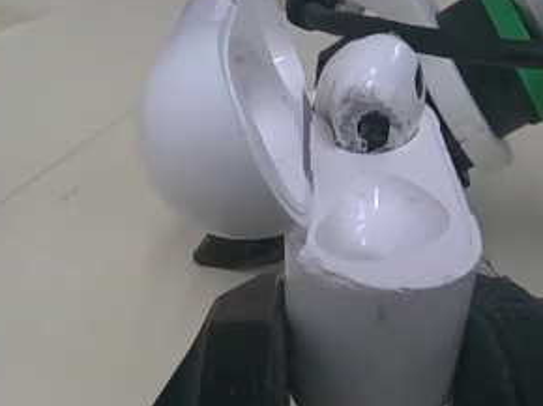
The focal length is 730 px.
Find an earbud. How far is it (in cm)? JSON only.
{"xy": [369, 98], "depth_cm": 8.8}
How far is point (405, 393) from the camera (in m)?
0.079
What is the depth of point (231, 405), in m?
0.066
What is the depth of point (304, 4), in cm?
20.2
